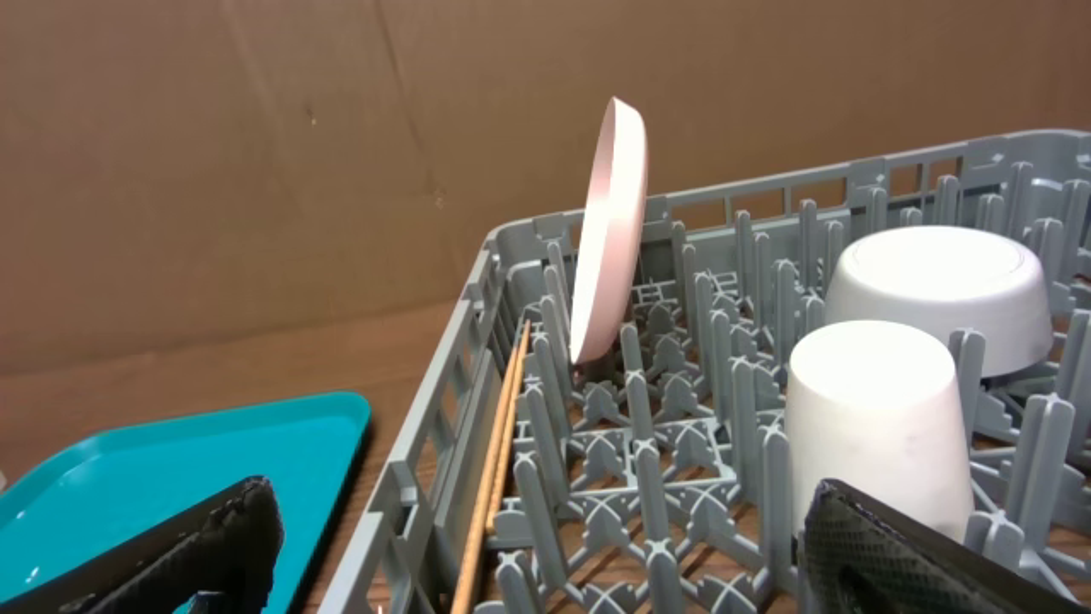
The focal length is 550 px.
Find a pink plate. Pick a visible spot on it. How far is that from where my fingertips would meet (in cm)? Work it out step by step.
Where the fingertips would meet: pixel (539, 508), depth ~ 9.5 cm
Pink plate: pixel (611, 212), depth ~ 29.9 cm
Ahead = object depth - fingertip depth = 29.9 - 9.5 = 20.4 cm
Right of the fingertips ~ 3.8 cm
Down from the fingertips ~ -8.5 cm
Total distance = sqrt(ahead**2 + right**2 + down**2) = sqrt(20.4**2 + 3.8**2 + (-8.5)**2) = 22.4 cm
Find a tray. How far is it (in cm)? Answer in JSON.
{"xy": [138, 471], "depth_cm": 45.5}
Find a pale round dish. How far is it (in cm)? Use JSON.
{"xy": [938, 278], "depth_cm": 29.6}
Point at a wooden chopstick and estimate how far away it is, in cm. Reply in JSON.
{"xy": [474, 538], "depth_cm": 28.7}
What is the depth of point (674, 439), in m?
0.347
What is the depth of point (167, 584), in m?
0.068
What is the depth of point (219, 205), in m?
0.612
